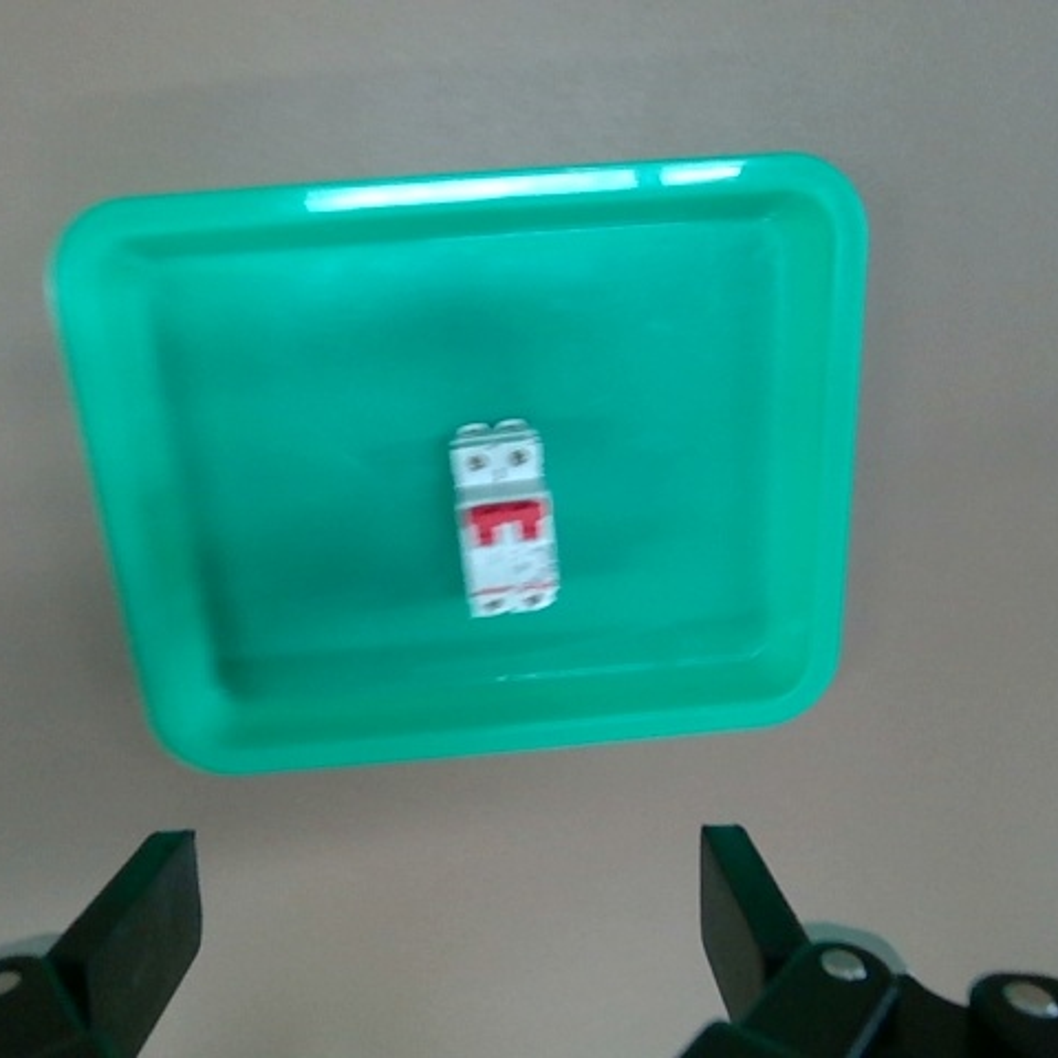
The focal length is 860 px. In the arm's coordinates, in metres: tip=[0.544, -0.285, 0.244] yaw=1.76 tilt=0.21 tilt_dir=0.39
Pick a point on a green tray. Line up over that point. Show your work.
Green tray: at (150, 441)
Where the gripper would land: (454, 492)
Error right in the image ≈ -0.134 m
Error up in the image ≈ 0.030 m
Image right, in the arm's axes = (cos(yaw), sin(yaw)) = (cos(1.76), sin(1.76)) = (-0.188, 0.982)
Image up, in the arm's axes = (-sin(yaw), cos(yaw)) = (-0.982, -0.188)
Move = error right × image right + error up × image up = -0.134 × (-0.188, 0.982) + 0.030 × (-0.982, -0.188) = (-0.004, -0.137) m
Target = tip + move = (0.544, -0.285) + (-0.004, -0.137) = (0.540, -0.422) m
Length of the move = √((-0.004)² + (-0.137)²) = 0.137 m
Lined up to begin with (within 0.02 m)? 0.137 ≥ 0.02, so no
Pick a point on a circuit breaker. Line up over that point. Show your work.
Circuit breaker: at (505, 523)
Where the gripper would land: (454, 492)
Error right in the image ≈ 0.021 m
Error up in the image ≈ 0.005 m (as if seen from straight overhead; perspective puts the point's pixel below the landing spot)
Image right, in the arm's axes = (cos(yaw), sin(yaw)) = (cos(1.76), sin(1.76)) = (-0.188, 0.982)
Image up, in the arm's axes = (-sin(yaw), cos(yaw)) = (-0.982, -0.188)
Move = error right × image right + error up × image up = 0.021 × (-0.188, 0.982) + 0.005 × (-0.982, -0.188) = (-0.009, 0.020) m
Target = tip + move = (0.544, -0.285) + (-0.009, 0.020) = (0.535, -0.265) m
Length of the move = √((-0.009)² + 0.020²) = 0.022 m
Lined up to begin with (within 0.02 m)? 0.022 ≥ 0.02, so no
